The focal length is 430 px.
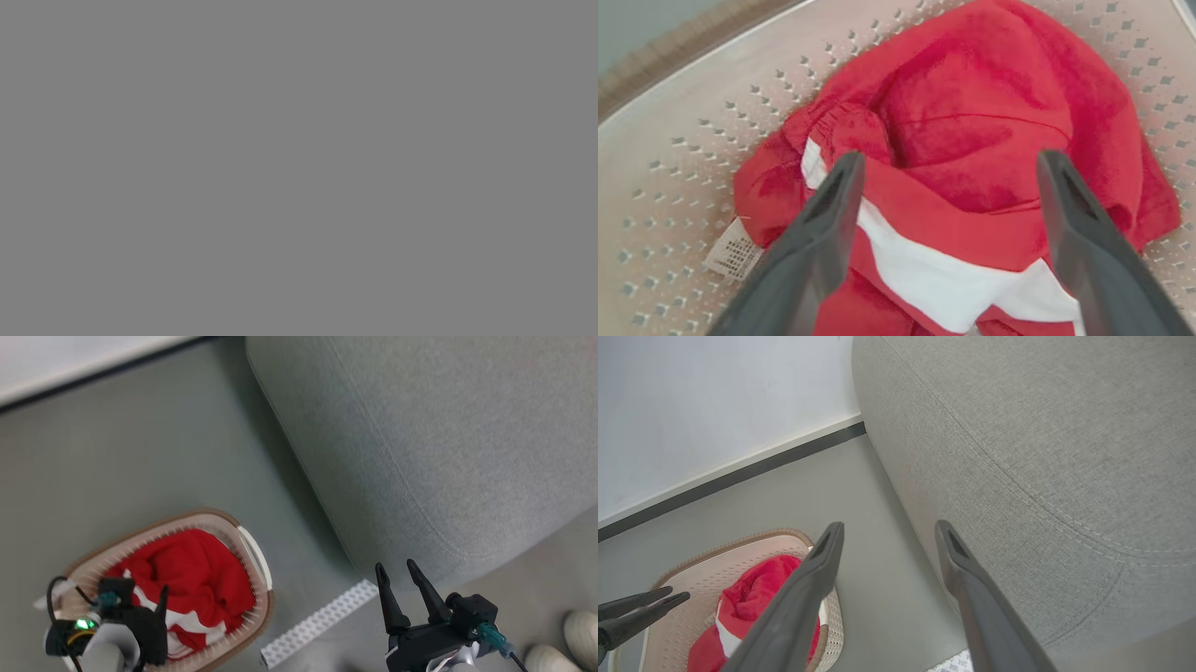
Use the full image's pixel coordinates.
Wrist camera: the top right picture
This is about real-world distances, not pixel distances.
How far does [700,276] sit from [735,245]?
0.023 metres

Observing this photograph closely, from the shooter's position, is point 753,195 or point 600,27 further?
point 600,27

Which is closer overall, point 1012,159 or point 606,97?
point 606,97

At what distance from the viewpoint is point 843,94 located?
20.5 centimetres

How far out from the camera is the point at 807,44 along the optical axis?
18.1 cm

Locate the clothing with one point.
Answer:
(991,105)

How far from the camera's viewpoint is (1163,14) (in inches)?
7.31

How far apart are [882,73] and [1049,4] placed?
93 millimetres

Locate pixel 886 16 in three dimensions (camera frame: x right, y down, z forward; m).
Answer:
(-0.004, -0.067, 0.190)

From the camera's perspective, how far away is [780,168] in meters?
0.228

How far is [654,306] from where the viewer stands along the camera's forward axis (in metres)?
0.216

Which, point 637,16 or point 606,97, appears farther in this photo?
point 637,16

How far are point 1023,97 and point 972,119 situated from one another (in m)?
0.026

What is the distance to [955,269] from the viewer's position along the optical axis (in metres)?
0.172

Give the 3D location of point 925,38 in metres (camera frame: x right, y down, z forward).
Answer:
(0.013, -0.060, 0.198)

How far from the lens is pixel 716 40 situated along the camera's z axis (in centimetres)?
15.3

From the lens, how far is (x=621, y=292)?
19.5 centimetres

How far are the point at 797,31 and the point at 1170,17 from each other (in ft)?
0.546
